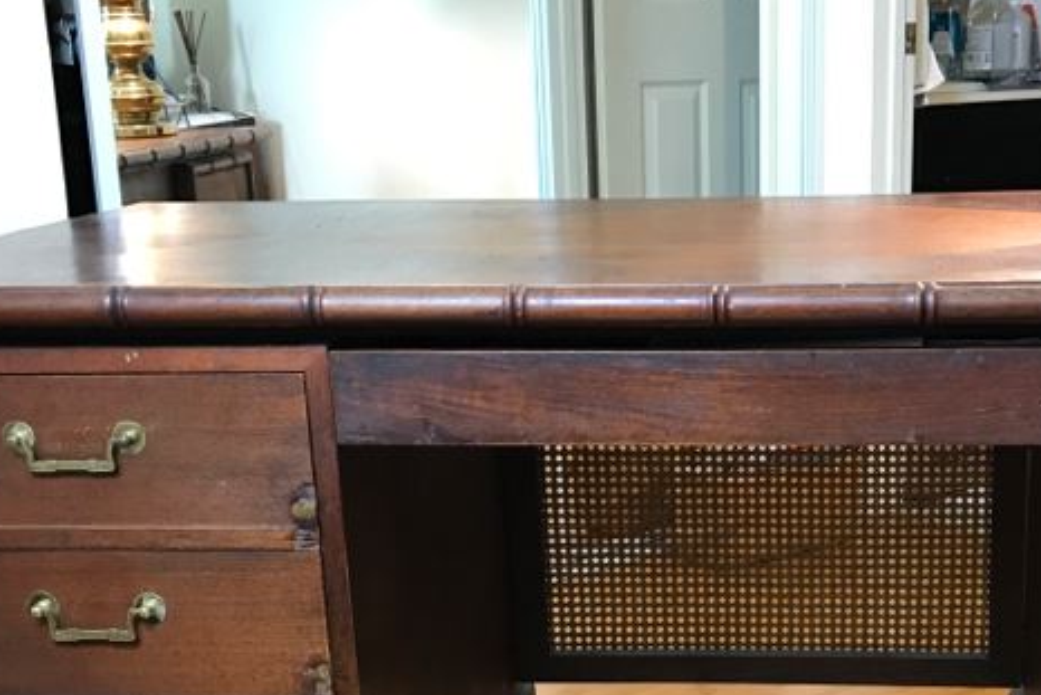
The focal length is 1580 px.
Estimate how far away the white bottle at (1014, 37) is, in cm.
389.6
